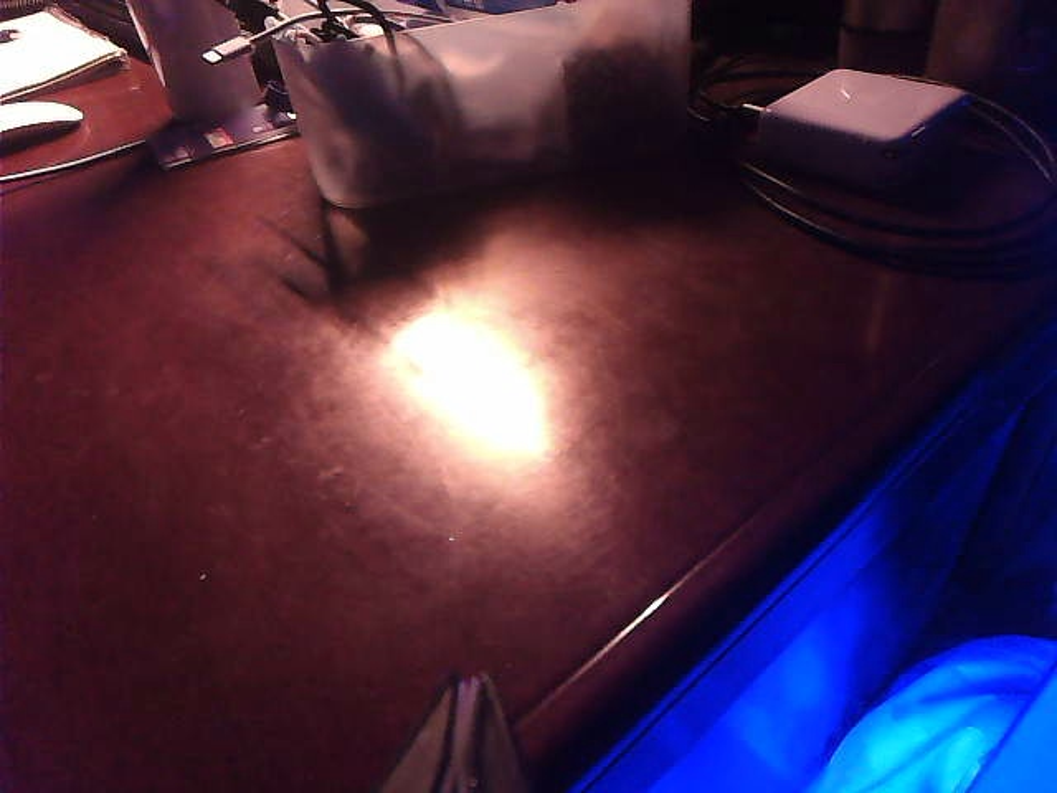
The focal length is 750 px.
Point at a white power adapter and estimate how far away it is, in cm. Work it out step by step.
Location: (853, 128)
Opposite edges: (762, 111), (937, 143)
Apparent size = sqrt((937 - 762)^2 + (143 - 111)^2) = 178 px
Actual size: about 8.6 cm
Distance = focal length * actual size / apparent size = 750 * 8.6 / 178 = 36.2 cm
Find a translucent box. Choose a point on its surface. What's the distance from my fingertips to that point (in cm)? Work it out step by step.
Where the fingertips would meet: at (467, 686), depth: about 9.6 cm
Translucent box: at (497, 98), depth: about 39.3 cm
Ahead = object depth - fingertip depth = 39.3 - 9.6 = 29.7 cm
Right of the fingertips: about -1.2 cm
Down from the fingertips: about -19.2 cm
Total distance = sqrt(ahead^2 + right^2 + down^2) = sqrt(29.7^2 + (-1.2)^2 + (-19.2)^2) = 35.4 cm
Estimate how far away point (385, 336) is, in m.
0.319
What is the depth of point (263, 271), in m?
0.371
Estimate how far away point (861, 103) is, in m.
0.390
